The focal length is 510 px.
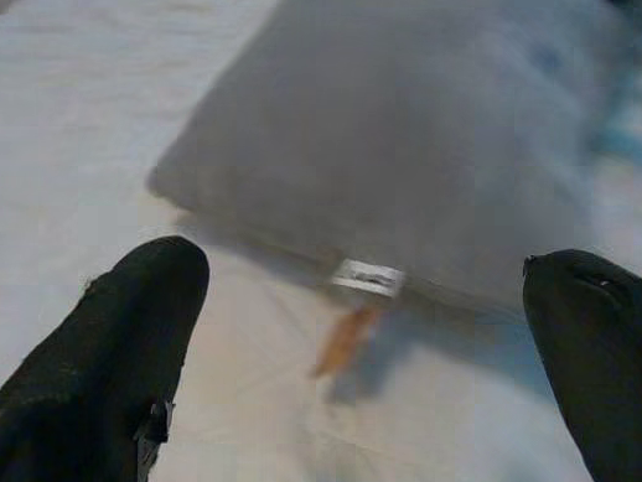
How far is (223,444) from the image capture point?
265mm

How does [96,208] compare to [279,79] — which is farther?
[96,208]

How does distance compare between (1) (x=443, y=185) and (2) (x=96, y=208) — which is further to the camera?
(2) (x=96, y=208)

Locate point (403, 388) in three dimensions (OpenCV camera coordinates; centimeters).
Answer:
(4.2, 7.6, 26.4)

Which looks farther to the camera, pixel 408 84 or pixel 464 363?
pixel 464 363

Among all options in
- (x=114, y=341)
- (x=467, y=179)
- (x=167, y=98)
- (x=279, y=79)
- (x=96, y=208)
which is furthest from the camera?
(x=167, y=98)

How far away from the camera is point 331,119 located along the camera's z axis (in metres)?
0.225

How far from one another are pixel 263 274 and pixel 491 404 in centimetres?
15.4

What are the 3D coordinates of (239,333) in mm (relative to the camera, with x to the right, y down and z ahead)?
(-48, 55, 305)

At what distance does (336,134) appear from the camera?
0.732 feet

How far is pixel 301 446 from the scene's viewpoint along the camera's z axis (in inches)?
10.09

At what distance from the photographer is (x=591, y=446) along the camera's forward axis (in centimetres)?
7.9

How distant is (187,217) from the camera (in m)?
0.381

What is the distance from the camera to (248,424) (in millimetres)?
269

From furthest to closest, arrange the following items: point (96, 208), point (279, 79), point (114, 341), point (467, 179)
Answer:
point (96, 208) > point (279, 79) > point (467, 179) > point (114, 341)

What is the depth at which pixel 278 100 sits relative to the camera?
24.7 centimetres

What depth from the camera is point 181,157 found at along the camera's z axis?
29.7 centimetres

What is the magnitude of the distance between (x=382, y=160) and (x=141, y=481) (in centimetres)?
16.1

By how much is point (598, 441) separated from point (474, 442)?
18.0 centimetres

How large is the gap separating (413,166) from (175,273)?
136mm

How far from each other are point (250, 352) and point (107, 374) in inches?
9.36

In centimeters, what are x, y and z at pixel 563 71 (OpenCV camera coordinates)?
(10.0, -7.0, 20.7)

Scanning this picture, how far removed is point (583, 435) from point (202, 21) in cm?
63.5
